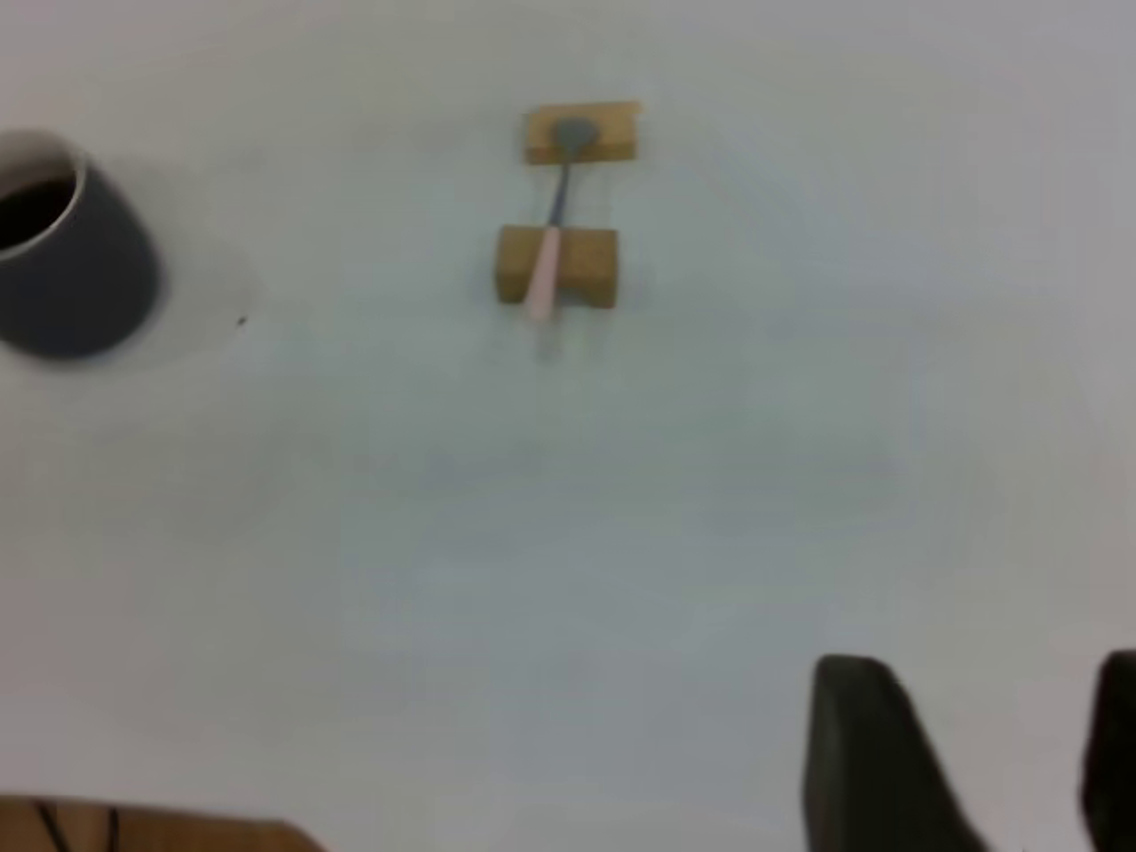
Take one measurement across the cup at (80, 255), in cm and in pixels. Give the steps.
Real size: about 10.2 cm
Edge pixels: (80, 151), (80, 357)
Size in the image = 357 - 151 = 206 px
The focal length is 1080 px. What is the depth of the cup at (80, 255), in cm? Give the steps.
Depth = focal length * real size / size in the image = 1080 * 10.2 / 206 = 53.5 cm
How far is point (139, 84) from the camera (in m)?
0.625
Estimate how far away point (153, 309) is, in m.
0.556
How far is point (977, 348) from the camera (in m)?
0.527
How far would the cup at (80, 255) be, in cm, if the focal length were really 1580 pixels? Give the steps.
Depth = focal length * real size / size in the image = 1580 * 10.2 / 206 = 78.2 cm
